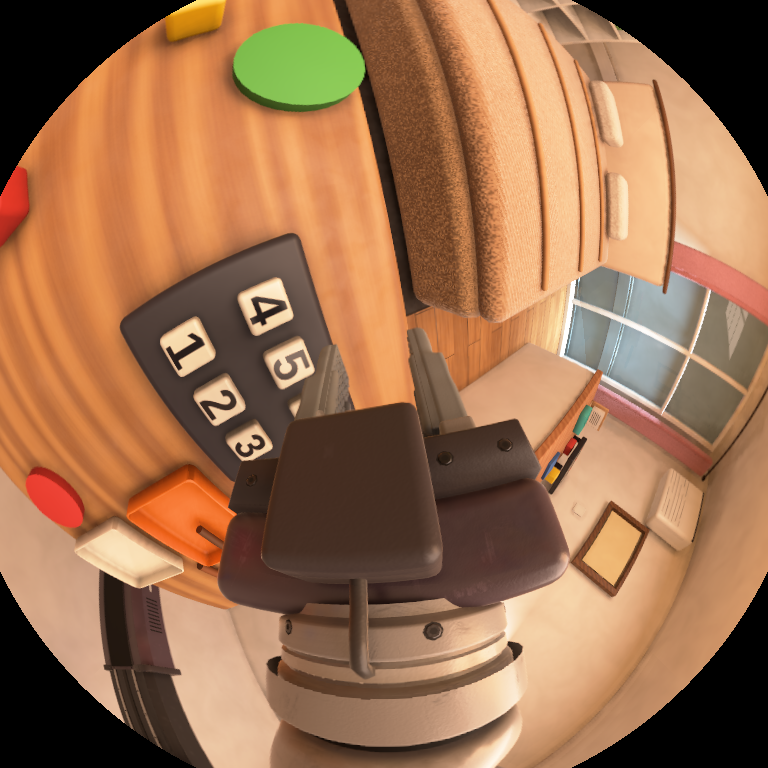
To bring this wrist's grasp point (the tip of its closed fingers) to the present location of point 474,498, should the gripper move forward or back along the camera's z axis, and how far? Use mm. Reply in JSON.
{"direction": "back", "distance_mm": 101}

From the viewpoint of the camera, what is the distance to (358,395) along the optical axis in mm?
300

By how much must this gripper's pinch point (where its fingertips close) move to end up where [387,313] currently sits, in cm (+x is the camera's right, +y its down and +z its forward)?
(0.9, -5.8, 11.3)

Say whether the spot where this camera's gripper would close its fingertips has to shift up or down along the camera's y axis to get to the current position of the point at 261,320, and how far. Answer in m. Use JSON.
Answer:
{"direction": "up", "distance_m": 0.027}

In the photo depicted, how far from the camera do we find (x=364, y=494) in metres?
0.041

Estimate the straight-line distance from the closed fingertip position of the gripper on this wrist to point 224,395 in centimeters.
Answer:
11.9

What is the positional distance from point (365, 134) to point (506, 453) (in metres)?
0.276

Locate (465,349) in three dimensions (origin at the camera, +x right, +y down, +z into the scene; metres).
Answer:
(0.527, -0.223, 1.600)

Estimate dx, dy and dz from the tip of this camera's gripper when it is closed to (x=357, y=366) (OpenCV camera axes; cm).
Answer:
(-2.4, -0.2, 12.3)

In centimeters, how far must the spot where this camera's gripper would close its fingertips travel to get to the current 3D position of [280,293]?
8.1

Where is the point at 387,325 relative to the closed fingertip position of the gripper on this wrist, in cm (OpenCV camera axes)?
(0.9, -4.7, 12.1)

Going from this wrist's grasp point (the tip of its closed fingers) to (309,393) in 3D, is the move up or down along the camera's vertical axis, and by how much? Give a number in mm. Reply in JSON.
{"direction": "down", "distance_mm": 22}

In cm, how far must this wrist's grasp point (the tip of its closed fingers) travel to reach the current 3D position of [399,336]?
14.3

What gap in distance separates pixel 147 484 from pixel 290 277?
0.901 feet

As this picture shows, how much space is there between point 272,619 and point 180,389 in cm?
242.7

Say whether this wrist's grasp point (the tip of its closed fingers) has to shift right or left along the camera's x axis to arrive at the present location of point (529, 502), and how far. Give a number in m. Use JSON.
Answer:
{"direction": "right", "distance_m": 0.040}

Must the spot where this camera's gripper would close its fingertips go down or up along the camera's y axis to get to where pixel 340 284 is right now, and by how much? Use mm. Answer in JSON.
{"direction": "up", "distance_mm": 76}

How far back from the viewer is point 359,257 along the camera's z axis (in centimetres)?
22.4

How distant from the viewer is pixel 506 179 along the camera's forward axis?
46.4 centimetres

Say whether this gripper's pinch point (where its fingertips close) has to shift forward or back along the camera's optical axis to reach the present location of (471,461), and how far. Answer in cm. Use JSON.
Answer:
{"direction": "back", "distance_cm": 9.2}
